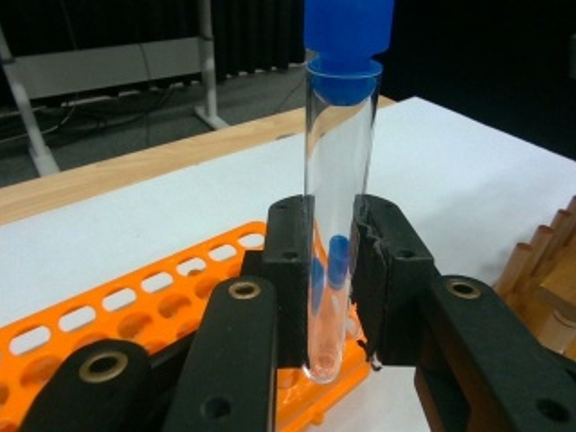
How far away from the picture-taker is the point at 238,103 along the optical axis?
2.140 metres

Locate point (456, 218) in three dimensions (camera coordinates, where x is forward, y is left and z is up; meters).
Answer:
(0.382, -0.166, -0.003)

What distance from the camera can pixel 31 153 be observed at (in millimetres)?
1569

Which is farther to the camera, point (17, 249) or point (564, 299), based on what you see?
point (17, 249)

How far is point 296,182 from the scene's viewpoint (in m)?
0.414

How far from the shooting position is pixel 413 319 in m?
0.078

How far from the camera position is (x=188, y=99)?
2.139 metres

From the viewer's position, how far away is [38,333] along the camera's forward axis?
0.218 metres

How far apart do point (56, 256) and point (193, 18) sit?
6.846ft

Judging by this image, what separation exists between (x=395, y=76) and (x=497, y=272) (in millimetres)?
1066

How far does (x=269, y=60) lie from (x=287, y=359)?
2.640 metres

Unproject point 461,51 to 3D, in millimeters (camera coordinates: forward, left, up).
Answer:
(1027, -461, 438)

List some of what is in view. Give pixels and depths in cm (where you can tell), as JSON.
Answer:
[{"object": "blue cap", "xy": [346, 81], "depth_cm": 6.0}, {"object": "orange rack", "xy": [90, 315]}]

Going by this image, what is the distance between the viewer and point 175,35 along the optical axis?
2047 millimetres

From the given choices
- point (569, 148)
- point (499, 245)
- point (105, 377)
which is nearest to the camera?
point (105, 377)

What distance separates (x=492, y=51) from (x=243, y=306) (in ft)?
3.656

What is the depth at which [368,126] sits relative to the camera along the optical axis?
0.067 meters
